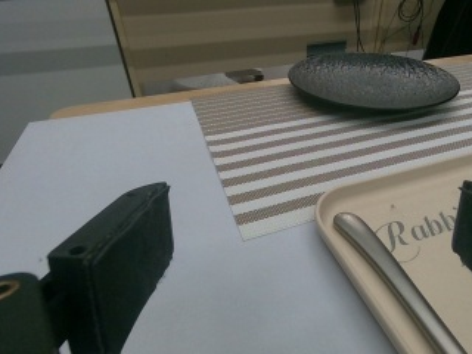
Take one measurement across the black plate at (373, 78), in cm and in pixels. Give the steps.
Physical span ~ 20.4 cm
Opposite edges: (288, 76), (458, 86)
Span in the image = sqrt((458 - 288)**2 + (86 - 76)**2) = 170 px
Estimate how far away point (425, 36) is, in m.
1.686
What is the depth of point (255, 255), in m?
0.198
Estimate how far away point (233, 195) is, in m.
0.246
